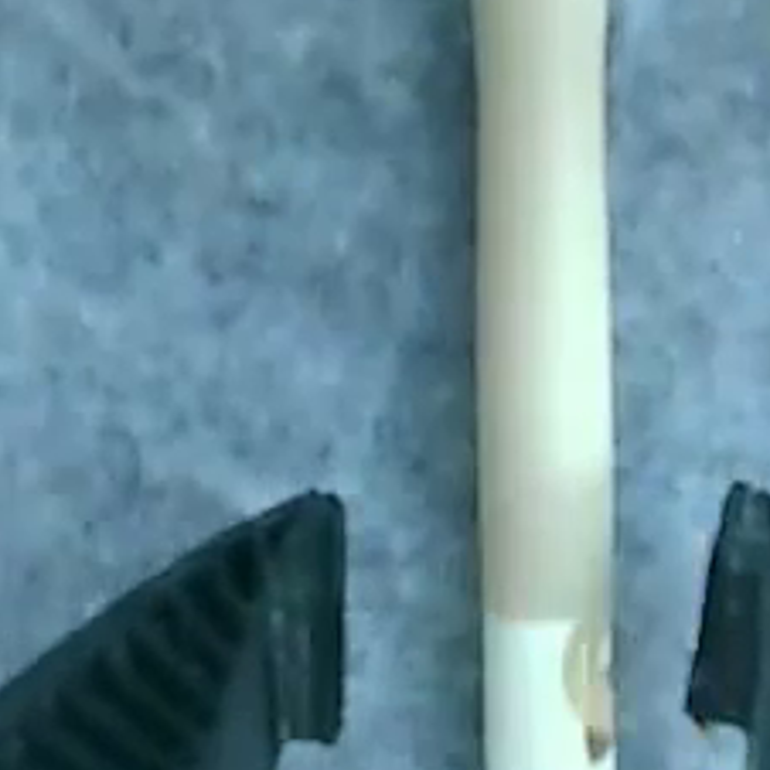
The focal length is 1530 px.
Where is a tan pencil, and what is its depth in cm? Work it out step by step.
Location: (540, 253)
Edges: (479, 417), (612, 414)
Size in pixels = √((612 - 479)² + (417 - 414)²) = 133 px
True size ≈ 1.1 cm
Depth = focal length × true size / size in pixels = 1530 × 1.1 / 133 = 12.7 cm
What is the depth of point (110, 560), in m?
0.13
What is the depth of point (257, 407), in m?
0.13
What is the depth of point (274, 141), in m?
0.13
